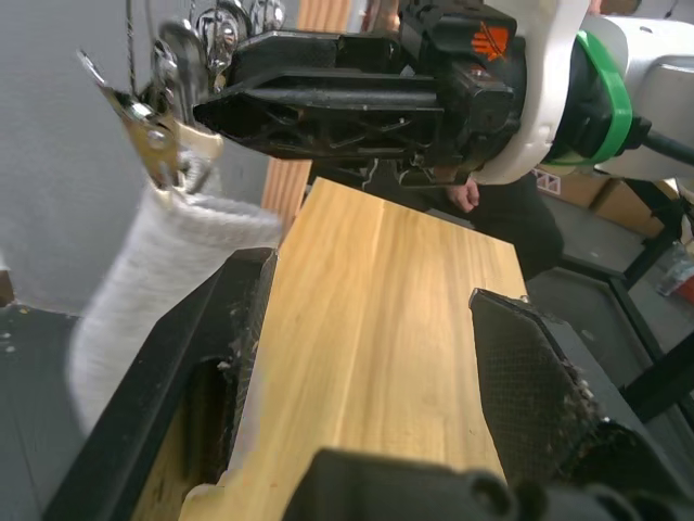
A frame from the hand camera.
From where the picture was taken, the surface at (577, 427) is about 6.1 cm away.
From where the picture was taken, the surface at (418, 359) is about 37.8 cm away.
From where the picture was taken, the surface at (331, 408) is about 33.2 cm away.
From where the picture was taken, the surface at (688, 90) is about 14.7 cm away.
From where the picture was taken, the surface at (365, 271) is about 47.6 cm away.
